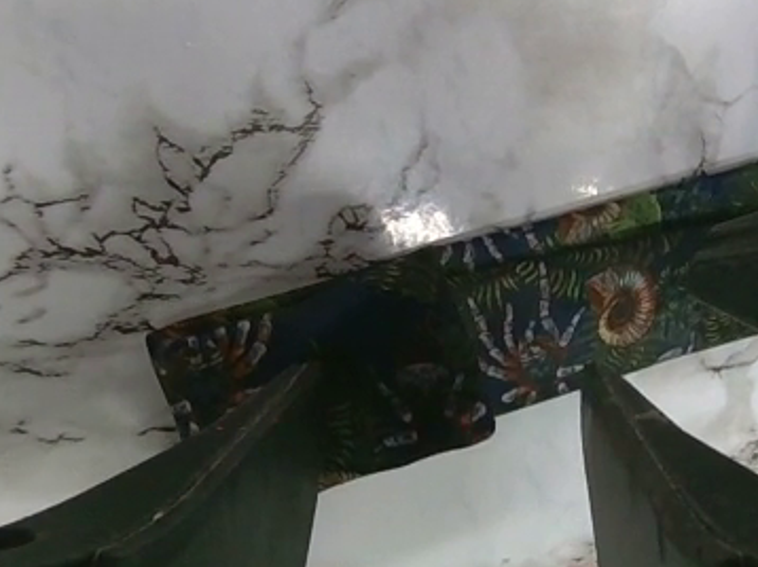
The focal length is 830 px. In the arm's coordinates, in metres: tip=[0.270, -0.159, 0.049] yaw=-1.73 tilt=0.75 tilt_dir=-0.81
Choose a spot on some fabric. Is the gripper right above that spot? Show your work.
Fabric: pixel (447, 335)
Going straight down, the gripper lands at: (394, 342)
Gap right in the picture ≈ 0.012 m
Gap up in the picture ≈ -0.001 m
Picture right, in the arm's axes = (cos(yaw), sin(yaw)) = (cos(-1.73), sin(-1.73)) = (-0.159, -0.987)
Picture up, in the arm's axes = (-sin(yaw), cos(yaw)) = (0.987, -0.159)
Move = gap right * picture right + gap up * picture up = 0.012 * (-0.159, -0.987) + (-0.001) * (0.987, -0.159) = (-0.003, -0.012) m
Goal = tip + move = (0.270, -0.159) + (-0.003, -0.012) = (0.267, -0.171) m
Length of the move = sqrt((-0.003)^2 + (-0.012)^2) = 0.012 m
Lined up (within 0.02 m)? 0.012 < 0.02, so yes
